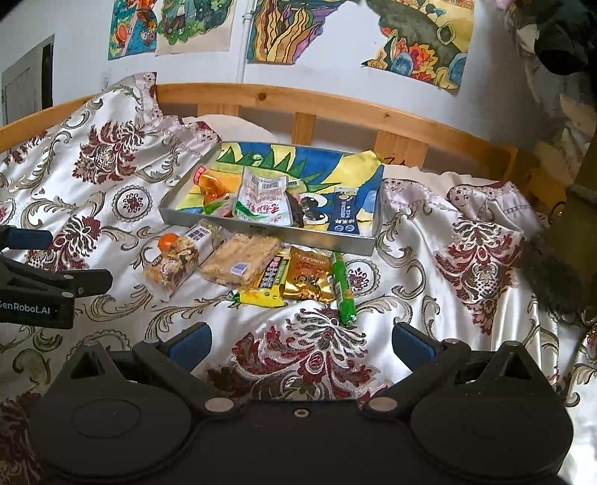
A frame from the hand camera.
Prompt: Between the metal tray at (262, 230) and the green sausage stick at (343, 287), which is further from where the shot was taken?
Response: The metal tray

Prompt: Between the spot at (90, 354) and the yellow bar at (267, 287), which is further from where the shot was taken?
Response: The yellow bar at (267, 287)

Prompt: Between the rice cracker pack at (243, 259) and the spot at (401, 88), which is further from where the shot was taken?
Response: The spot at (401, 88)

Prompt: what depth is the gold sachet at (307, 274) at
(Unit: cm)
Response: 33.9 centimetres

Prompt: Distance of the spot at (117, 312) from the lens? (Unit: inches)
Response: 9.9 inches

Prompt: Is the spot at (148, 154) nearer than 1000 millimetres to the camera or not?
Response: Yes

